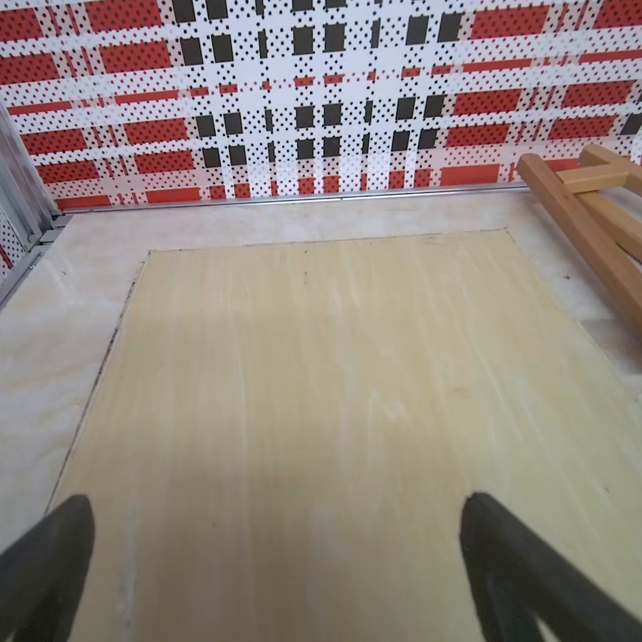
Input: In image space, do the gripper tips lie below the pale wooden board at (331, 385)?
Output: Yes.
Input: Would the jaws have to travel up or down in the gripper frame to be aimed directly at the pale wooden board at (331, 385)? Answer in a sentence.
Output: In the gripper's frame, pointing straight at the pale wooden board at (331, 385) requires the gripper to move down.
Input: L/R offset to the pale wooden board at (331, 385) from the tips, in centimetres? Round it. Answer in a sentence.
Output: The left/right gap between the gripper fingers and the pale wooden board at (331, 385) measures 3 centimetres to the right.
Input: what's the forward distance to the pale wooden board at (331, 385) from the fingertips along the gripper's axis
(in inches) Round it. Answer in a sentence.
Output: The fingertips would draw level with the pale wooden board at (331, 385) after a forward move of 5 inches.
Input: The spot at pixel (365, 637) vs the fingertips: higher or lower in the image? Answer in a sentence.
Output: In the image, the spot at pixel (365, 637) appears lower than the fingertips.
